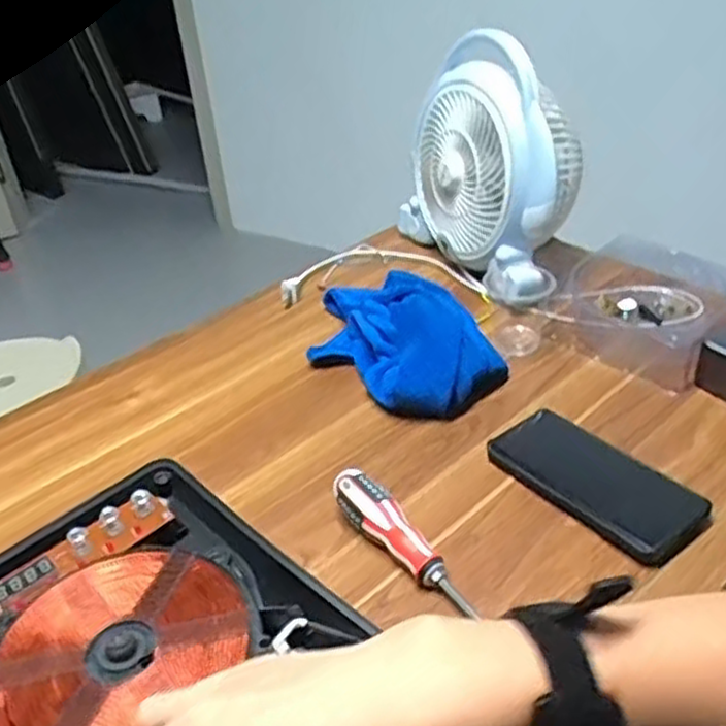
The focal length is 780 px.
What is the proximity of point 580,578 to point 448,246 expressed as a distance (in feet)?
1.65

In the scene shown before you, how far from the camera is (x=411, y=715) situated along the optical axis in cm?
29.4

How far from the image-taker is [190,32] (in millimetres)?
2630

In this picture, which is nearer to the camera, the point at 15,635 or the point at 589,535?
the point at 15,635

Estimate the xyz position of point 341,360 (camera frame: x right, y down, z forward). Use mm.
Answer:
(-22, -3, 800)

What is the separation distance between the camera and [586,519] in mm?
597

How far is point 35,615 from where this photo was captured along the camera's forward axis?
48.4 cm

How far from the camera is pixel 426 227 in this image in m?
1.00

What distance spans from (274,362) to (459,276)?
27.1cm

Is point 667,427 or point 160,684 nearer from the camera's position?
point 160,684

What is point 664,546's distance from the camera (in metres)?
0.57

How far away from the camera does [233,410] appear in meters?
0.76

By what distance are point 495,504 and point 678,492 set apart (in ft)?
0.46

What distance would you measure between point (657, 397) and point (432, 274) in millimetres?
346

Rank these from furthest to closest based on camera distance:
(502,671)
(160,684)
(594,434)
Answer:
(594,434), (160,684), (502,671)

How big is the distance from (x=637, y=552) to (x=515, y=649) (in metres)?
0.29

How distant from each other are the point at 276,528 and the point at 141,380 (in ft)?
0.90

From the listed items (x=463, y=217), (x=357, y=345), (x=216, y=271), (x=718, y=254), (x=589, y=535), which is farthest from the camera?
(x=216, y=271)

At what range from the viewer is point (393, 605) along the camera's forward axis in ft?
1.80

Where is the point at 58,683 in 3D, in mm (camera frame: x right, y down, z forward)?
(-174, 183, 445)

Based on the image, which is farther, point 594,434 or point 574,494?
point 594,434

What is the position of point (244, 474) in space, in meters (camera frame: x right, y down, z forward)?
(-0.104, 0.098, 0.684)

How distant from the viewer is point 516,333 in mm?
826
